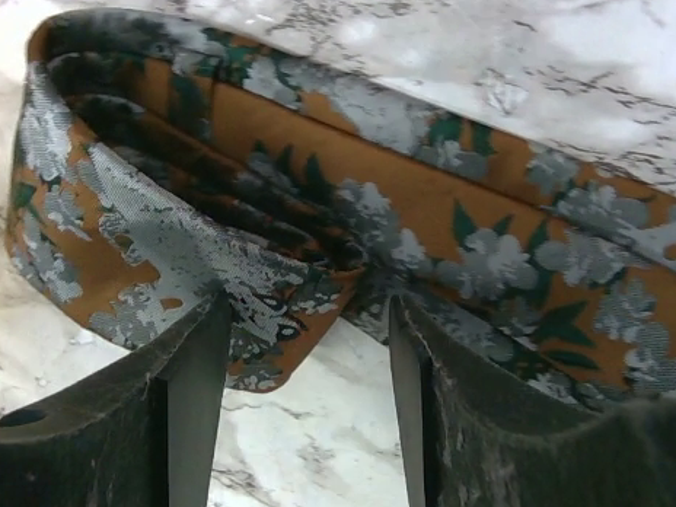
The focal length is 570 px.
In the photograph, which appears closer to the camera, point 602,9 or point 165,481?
point 165,481

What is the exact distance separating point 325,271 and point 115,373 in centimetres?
5.7

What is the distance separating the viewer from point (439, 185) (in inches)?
5.47

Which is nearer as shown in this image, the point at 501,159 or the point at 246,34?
the point at 501,159

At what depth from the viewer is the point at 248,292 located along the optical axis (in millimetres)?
138

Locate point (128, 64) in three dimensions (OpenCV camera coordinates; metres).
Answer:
(-0.059, -0.053, 0.158)

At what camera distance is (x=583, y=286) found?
0.13 m

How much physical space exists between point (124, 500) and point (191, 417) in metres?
0.03

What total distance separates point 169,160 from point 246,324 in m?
0.06

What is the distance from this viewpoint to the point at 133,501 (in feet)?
0.25

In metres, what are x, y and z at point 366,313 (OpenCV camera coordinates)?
(0.008, 0.017, 0.165)

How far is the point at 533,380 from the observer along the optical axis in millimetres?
148

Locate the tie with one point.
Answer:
(491,245)

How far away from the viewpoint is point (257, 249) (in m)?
0.13

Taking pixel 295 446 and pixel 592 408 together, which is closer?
pixel 592 408

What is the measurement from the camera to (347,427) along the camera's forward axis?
0.638 feet

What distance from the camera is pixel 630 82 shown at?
11.9cm

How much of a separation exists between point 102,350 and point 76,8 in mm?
138
